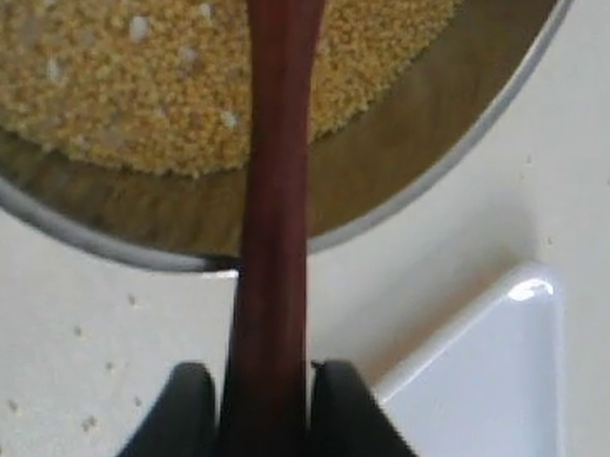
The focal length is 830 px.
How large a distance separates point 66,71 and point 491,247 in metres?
0.210

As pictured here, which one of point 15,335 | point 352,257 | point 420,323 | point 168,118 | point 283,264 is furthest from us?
point 420,323

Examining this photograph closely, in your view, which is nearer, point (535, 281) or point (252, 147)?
point (252, 147)

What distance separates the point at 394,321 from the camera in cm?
27.4

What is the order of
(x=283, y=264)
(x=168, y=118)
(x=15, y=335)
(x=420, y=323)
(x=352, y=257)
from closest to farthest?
(x=283, y=264) < (x=168, y=118) < (x=15, y=335) < (x=352, y=257) < (x=420, y=323)

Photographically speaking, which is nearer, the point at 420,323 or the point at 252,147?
the point at 252,147

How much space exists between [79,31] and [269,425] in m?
0.061

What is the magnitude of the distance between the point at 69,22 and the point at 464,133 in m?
0.072

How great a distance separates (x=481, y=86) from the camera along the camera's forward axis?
0.504 feet

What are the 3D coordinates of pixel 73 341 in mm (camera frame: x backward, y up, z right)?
(-189, -26, -53)

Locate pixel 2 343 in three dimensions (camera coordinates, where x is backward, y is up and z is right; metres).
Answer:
(-0.177, -0.025, -0.065)

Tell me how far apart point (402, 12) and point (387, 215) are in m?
0.041

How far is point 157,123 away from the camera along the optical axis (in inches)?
5.14

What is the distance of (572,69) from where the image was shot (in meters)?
0.291

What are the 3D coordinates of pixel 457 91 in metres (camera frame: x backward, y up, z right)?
(-0.154, 0.025, 0.028)

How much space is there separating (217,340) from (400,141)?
0.304 feet

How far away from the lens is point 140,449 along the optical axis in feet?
0.297

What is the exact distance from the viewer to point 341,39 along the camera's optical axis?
15.2 cm

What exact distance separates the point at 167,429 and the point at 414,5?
0.096 m

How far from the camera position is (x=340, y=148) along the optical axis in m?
0.152

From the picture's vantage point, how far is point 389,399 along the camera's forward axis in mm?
278

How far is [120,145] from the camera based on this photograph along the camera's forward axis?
127 millimetres

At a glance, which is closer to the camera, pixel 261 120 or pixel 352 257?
pixel 261 120
